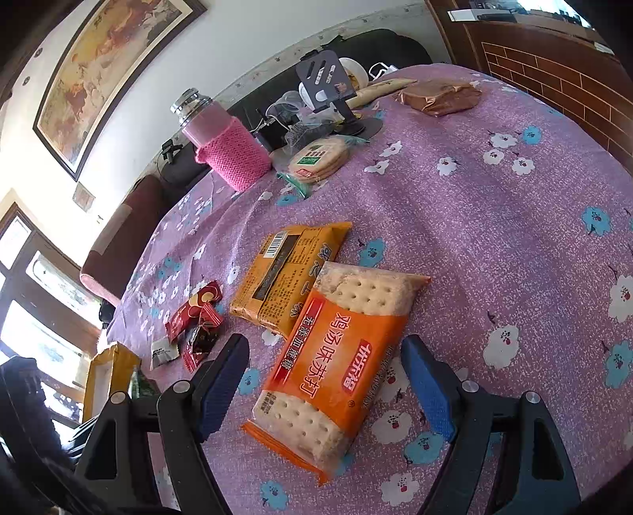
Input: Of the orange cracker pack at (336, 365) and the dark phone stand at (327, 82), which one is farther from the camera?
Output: The dark phone stand
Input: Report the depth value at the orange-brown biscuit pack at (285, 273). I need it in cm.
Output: 17.2cm
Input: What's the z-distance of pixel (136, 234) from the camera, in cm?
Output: 126.1cm
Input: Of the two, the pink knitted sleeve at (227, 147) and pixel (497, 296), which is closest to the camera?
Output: Pixel (497, 296)
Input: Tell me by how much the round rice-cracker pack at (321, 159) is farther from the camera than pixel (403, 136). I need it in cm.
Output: 3.6cm
